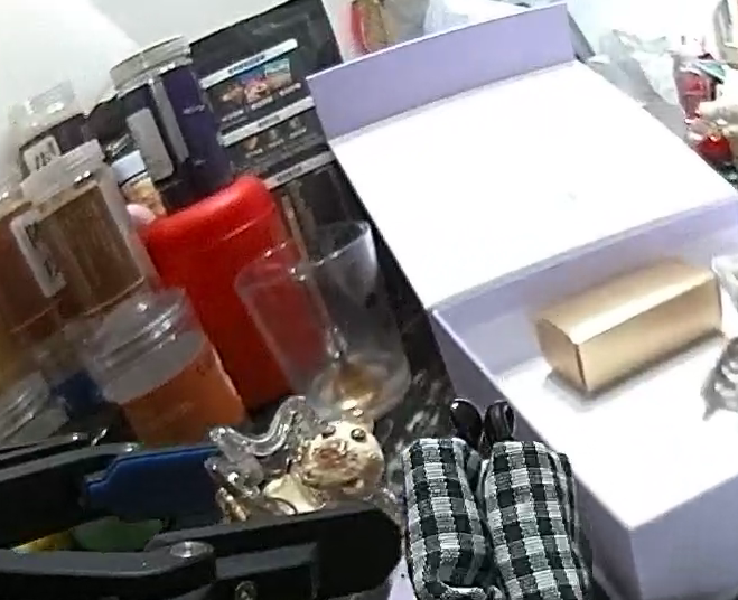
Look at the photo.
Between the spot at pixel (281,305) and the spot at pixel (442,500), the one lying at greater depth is the spot at pixel (281,305).
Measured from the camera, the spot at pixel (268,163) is 0.557 m away.
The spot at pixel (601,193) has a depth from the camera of 0.430 m.
